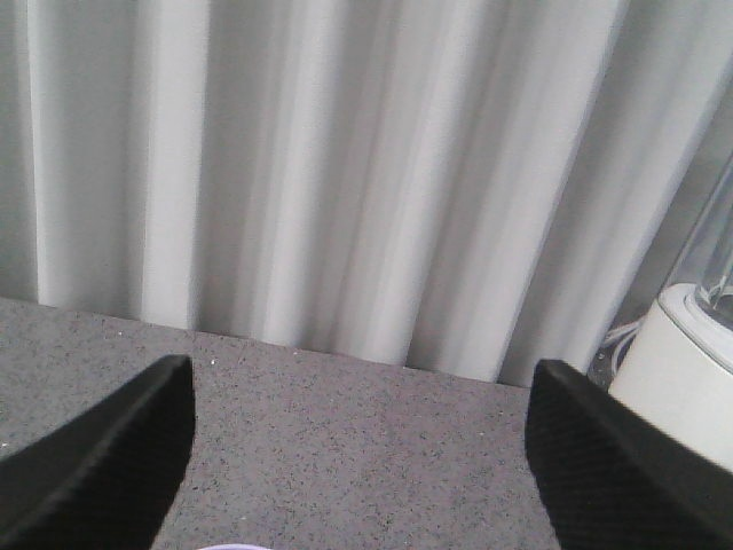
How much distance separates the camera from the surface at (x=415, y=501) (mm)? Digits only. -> 504
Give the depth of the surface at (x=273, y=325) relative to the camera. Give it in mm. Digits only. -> 673
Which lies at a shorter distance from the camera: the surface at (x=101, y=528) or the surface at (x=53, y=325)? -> surface at (x=101, y=528)
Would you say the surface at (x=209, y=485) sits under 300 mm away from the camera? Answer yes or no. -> no
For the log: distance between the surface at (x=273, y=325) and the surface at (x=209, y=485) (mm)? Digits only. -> 224
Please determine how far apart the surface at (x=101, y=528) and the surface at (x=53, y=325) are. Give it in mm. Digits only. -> 636
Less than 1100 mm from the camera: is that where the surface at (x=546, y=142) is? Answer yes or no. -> yes
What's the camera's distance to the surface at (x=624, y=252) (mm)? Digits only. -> 621
